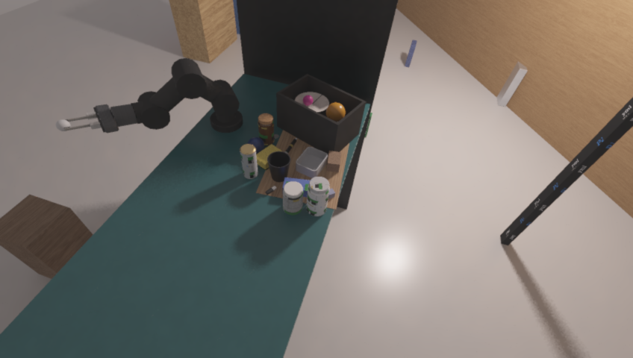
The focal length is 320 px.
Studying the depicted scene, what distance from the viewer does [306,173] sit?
3.913ft

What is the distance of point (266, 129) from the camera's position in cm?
122.8

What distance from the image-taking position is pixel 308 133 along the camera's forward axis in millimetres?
1276

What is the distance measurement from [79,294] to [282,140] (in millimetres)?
834

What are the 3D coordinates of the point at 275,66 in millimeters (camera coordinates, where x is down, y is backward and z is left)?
(-568, -1594, 206)

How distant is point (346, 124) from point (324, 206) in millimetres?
356

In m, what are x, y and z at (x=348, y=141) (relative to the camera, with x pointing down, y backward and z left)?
(-0.159, -1.329, -0.137)

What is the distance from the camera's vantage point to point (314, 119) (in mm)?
1208

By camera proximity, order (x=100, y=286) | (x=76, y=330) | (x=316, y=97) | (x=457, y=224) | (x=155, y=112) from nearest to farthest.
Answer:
(x=76, y=330) → (x=100, y=286) → (x=155, y=112) → (x=316, y=97) → (x=457, y=224)

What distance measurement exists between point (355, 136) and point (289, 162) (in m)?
0.390

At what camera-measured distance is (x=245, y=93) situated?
1.531 meters

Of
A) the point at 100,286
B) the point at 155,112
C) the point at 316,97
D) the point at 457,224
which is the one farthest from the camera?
the point at 457,224

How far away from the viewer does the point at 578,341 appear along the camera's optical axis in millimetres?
1757

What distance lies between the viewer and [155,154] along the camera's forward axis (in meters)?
2.466

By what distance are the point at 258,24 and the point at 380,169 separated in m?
1.475

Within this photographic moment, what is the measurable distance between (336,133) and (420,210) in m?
1.365

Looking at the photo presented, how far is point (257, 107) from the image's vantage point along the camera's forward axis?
146.3 cm

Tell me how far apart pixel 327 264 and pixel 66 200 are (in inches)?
71.00

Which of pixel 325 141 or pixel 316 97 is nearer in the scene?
pixel 325 141

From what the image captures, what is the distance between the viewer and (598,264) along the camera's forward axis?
2.099m

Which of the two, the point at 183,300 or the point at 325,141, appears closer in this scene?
the point at 183,300

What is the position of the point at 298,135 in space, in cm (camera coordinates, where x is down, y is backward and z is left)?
(-18.4, -132.7, 7.7)

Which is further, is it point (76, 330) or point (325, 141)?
point (325, 141)
